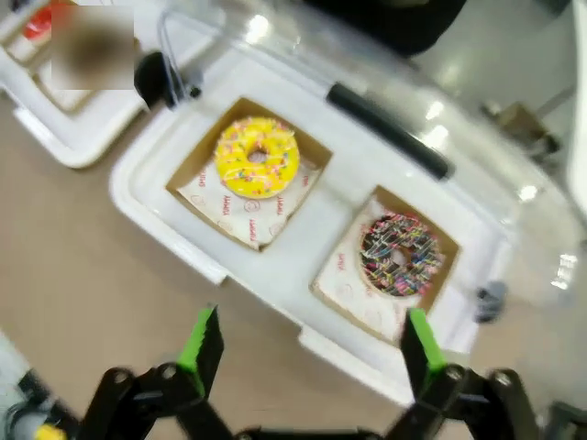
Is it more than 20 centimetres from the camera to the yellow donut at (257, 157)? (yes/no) Yes
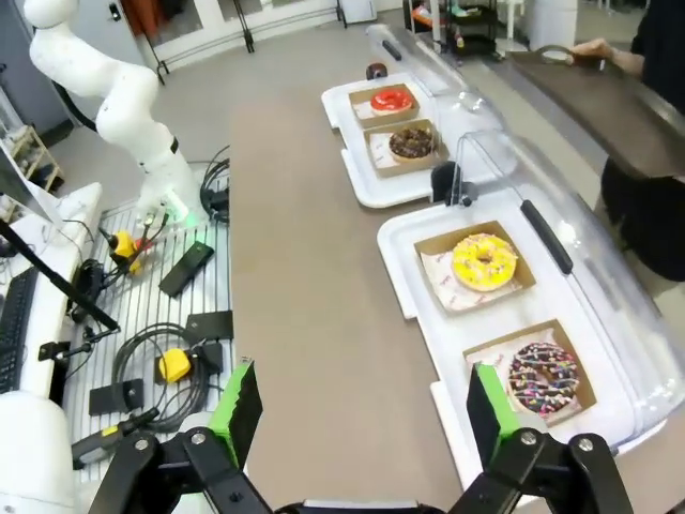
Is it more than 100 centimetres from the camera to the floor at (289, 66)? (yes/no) Yes
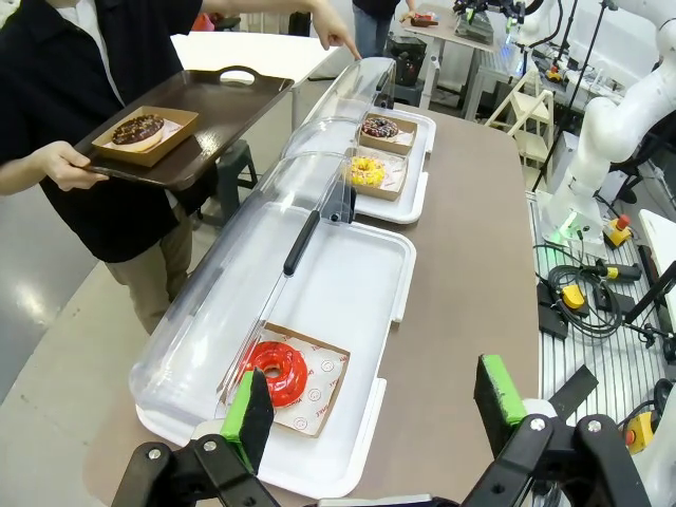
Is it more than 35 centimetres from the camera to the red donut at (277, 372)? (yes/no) Yes
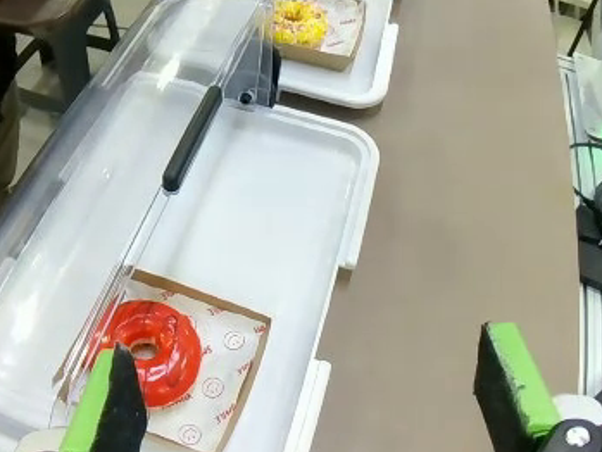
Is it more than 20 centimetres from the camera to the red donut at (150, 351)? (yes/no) Yes
